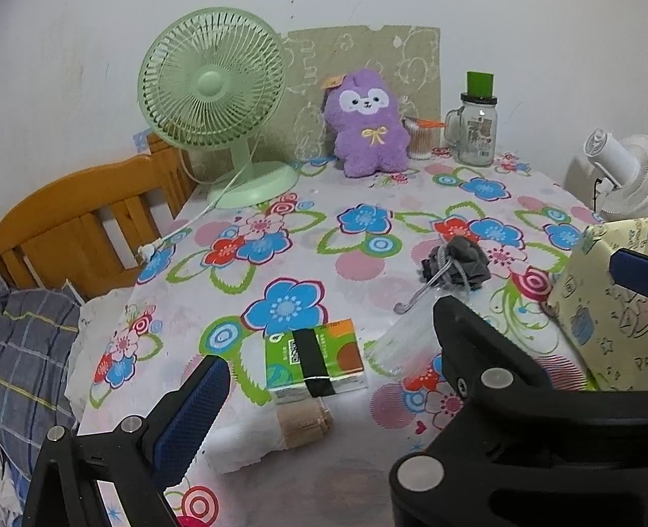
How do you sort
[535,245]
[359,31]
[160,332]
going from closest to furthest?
[160,332], [535,245], [359,31]

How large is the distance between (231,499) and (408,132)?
623 millimetres

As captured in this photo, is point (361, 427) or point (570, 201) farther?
point (570, 201)

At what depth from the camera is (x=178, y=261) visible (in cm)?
40.1

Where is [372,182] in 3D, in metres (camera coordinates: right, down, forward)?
(0.081, -0.139, 0.517)

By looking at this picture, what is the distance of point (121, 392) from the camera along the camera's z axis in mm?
238

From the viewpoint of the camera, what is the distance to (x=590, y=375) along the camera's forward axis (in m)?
0.18

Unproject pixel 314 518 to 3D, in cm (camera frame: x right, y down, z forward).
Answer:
(-1.1, 15.8, 14.8)

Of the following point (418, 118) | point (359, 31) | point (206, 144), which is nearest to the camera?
point (206, 144)

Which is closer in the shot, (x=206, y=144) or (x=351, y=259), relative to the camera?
(x=351, y=259)

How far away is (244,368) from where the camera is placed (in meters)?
0.25

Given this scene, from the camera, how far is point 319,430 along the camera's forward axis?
191 millimetres

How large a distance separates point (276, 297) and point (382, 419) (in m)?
0.17

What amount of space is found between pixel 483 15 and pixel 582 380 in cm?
72.3

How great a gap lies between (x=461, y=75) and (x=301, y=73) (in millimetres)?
349

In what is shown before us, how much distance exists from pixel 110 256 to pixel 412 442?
2.766 feet

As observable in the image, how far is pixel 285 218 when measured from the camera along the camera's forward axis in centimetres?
45.2

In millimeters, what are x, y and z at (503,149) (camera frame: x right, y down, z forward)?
(417, -275, 618)

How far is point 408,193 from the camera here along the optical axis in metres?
0.47

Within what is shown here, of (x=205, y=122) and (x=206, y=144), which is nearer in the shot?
(x=205, y=122)

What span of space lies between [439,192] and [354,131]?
184 millimetres

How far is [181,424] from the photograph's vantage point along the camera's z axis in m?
0.08

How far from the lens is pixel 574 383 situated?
0.583 feet
